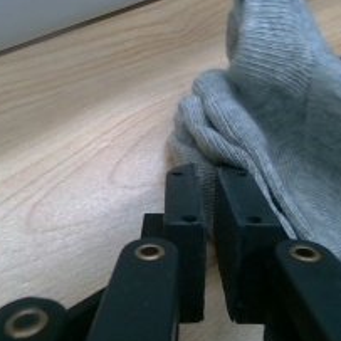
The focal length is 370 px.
Prompt: I want to know how far the sock @ (x=336, y=140) is from the camera. (in mm) Leave out the unit.
Response: 86

Prompt: Need the farther of pixel (x=205, y=172) and pixel (x=133, y=172) from the camera.
Response: pixel (x=133, y=172)

Prompt: i need the depth for pixel (x=252, y=328)
(in mm) Leave out the unit.
Response: 104

Prompt: Tell me the distance between the camera and pixel (x=340, y=157). (in mm) Leave out the unit.
Response: 87

Prompt: The sock @ (x=336, y=140) and pixel (x=133, y=172): distance, in mm? Leave out the unit.
Response: 66

Prompt: how far is pixel (x=205, y=172) from pixel (x=215, y=99) in real life
(in mm) Leave out the unit.
Response: 20

Prompt: Calculate the distance from pixel (x=340, y=157) to pixel (x=252, y=328). (in mm) Leave out the unit.
Response: 54

